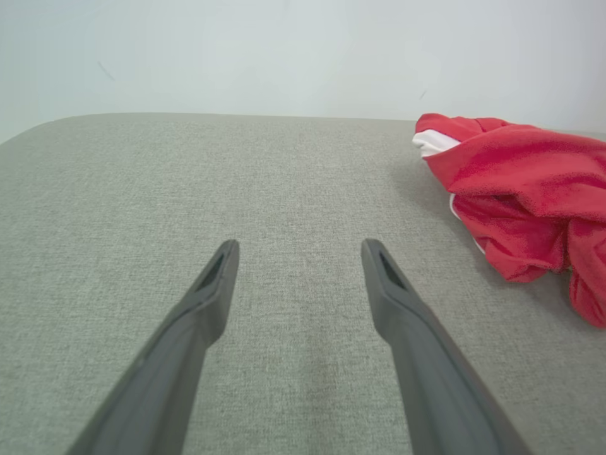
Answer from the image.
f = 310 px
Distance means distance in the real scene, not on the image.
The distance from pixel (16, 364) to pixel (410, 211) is 243 millimeters.
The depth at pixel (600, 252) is 152 millimeters.
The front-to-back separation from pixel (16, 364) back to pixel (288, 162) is 135 millimeters.
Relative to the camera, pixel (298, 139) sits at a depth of 316 millimeters.
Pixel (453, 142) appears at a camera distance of 209 millimeters.
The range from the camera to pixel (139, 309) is 160 millimeters.
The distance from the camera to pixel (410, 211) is 227 millimeters.
